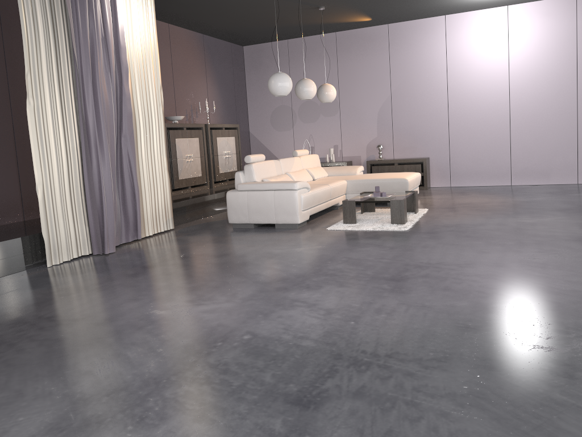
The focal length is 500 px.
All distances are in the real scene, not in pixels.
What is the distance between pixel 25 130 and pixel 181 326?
3.99 metres

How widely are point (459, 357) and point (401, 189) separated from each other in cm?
491

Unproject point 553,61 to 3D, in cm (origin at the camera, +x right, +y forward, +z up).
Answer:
(426, 819, 215)

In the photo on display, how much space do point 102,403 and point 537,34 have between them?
337 inches

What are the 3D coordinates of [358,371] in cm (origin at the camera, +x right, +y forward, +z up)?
(29, 213, -75)

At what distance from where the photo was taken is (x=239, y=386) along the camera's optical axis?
207cm

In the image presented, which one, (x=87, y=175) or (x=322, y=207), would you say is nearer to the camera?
(x=87, y=175)

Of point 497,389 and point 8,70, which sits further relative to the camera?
point 8,70

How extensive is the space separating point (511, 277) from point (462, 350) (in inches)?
50.2

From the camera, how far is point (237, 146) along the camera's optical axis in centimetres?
925

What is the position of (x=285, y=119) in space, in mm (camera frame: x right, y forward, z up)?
(-121, 10172, 1490)

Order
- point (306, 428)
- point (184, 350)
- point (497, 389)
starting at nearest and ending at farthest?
1. point (306, 428)
2. point (497, 389)
3. point (184, 350)

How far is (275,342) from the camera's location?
2.50 meters

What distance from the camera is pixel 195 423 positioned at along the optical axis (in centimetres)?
181

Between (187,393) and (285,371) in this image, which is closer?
(187,393)

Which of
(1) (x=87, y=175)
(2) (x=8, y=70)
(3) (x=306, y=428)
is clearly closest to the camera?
(3) (x=306, y=428)

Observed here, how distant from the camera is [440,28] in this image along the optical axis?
8.80 m

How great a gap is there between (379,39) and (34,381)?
838 centimetres

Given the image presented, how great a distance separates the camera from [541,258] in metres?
3.78

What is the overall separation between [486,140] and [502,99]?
2.36 feet

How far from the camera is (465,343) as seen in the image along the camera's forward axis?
2.34 metres

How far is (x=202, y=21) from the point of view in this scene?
8.09 m

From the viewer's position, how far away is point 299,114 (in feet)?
32.9
